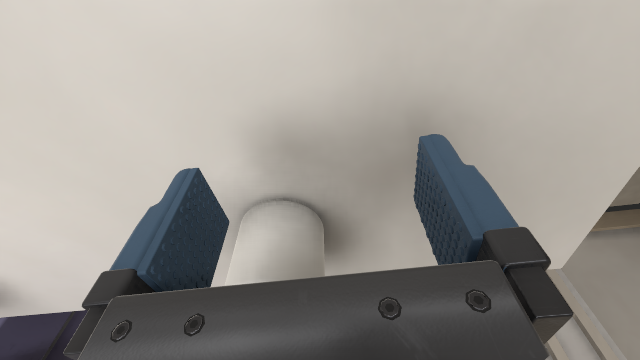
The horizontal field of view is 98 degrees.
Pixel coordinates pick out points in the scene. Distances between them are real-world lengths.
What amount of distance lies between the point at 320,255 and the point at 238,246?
59 millimetres

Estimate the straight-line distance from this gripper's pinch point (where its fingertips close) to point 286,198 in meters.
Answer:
0.092

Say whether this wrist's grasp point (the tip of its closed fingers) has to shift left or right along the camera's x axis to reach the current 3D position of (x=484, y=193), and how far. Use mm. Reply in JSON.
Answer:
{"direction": "right", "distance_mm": 54}

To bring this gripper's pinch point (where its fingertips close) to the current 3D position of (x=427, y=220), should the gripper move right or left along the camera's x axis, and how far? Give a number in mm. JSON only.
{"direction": "right", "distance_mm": 49}

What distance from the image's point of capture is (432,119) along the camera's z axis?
0.572ft

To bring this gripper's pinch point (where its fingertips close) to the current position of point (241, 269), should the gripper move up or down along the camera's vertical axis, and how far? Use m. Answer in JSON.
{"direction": "down", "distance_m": 0.055}

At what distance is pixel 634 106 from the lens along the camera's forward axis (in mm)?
170

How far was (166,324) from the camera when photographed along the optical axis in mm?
64

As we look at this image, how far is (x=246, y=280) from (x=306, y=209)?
0.232 ft

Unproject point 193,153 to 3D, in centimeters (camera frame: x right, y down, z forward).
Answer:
(-8.6, -1.8, 19.0)

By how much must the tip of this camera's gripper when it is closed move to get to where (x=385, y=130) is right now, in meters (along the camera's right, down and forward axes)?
(0.046, -0.034, 0.048)

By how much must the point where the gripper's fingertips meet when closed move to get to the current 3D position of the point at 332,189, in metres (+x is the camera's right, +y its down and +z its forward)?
(0.013, 0.005, 0.082)

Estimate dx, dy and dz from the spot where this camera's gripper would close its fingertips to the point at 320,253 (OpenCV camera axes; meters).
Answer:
(0.004, 0.052, 0.072)

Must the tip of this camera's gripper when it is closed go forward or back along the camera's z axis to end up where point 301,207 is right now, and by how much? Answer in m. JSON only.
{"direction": "forward", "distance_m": 0.085}

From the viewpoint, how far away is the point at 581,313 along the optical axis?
0.983 m

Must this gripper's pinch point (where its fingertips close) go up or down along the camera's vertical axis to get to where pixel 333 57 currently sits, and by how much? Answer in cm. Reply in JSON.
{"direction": "up", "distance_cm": 6.7}

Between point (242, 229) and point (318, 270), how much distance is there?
2.57 inches

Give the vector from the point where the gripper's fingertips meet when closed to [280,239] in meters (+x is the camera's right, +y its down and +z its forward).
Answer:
(-0.023, 0.038, 0.057)

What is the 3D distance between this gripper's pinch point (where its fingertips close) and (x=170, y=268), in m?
0.066

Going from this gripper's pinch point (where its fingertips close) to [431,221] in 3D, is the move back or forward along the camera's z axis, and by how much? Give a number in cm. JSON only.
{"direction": "back", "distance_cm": 1.9}
